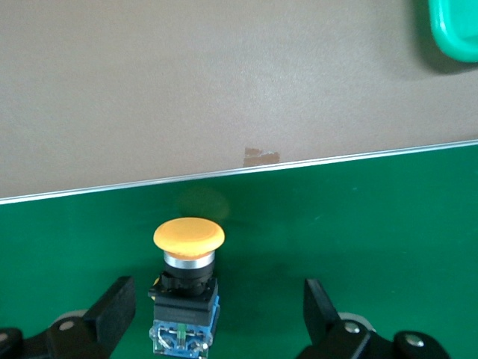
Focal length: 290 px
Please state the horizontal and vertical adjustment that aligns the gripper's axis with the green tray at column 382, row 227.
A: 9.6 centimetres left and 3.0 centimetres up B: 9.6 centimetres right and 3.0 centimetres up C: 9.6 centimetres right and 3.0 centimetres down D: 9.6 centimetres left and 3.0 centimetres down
B
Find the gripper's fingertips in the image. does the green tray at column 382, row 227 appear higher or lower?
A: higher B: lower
A
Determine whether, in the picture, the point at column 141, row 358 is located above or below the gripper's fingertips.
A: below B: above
A
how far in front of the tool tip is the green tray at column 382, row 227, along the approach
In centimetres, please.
1.1 centimetres
